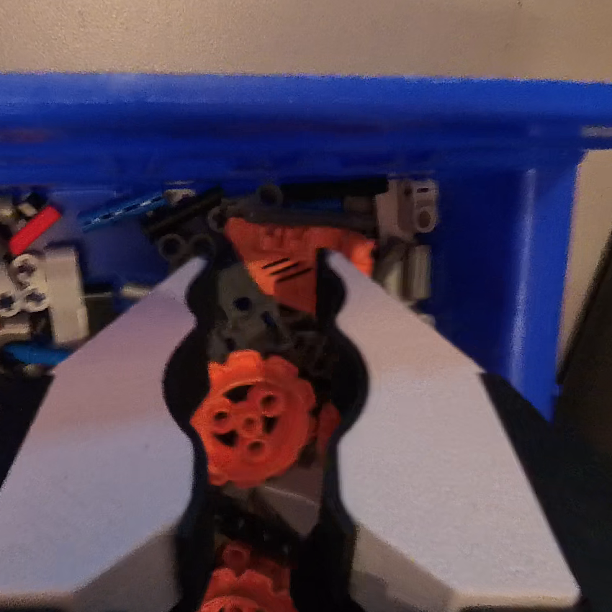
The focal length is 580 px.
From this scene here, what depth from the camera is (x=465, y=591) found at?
63 millimetres

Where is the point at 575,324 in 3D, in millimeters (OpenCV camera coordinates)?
(96, 7, 216)

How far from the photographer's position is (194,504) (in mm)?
71

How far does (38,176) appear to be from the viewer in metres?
0.108

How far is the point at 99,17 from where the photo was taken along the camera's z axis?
0.145 meters

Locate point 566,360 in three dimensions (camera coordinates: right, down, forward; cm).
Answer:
(9.4, 2.0, 21.9)

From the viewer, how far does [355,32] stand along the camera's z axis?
0.547 feet

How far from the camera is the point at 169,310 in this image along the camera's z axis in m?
0.108

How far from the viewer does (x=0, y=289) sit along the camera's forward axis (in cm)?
14.0

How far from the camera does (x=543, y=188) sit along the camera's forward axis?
0.138 meters

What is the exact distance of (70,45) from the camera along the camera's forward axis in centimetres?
14.4
